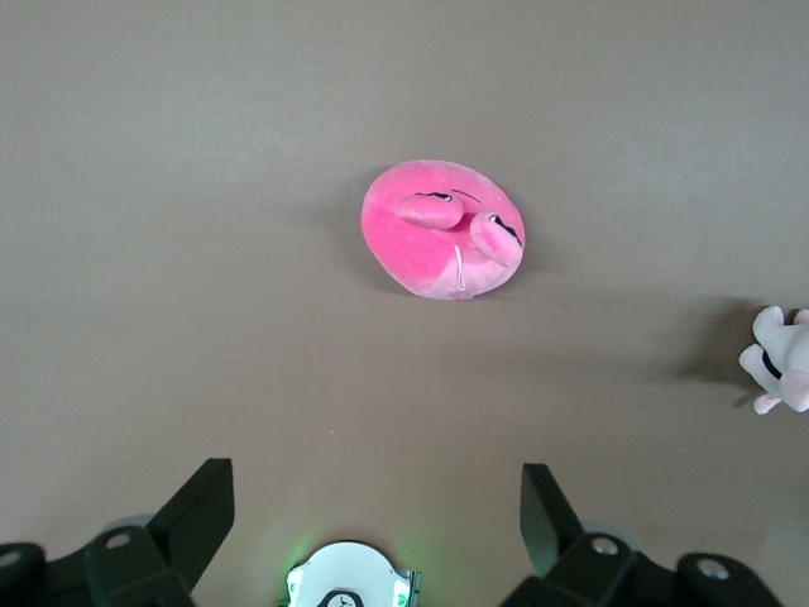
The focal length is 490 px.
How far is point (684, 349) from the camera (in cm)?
65.4
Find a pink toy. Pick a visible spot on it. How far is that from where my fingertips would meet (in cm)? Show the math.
Where the fingertips would meet: at (377, 494), depth: about 16.4 cm
Pink toy: at (443, 228), depth: about 45.7 cm
Forward = object depth - fingertip depth = 45.7 - 16.4 = 29.3 cm
Right of the fingertips: about 4.3 cm
Down from the fingertips: about -13.7 cm
Straight-line distance = sqrt(forward^2 + right^2 + down^2) = sqrt(29.3^2 + 4.3^2 + (-13.7)^2) = 32.6 cm
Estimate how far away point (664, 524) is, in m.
0.707
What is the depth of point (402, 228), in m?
0.495
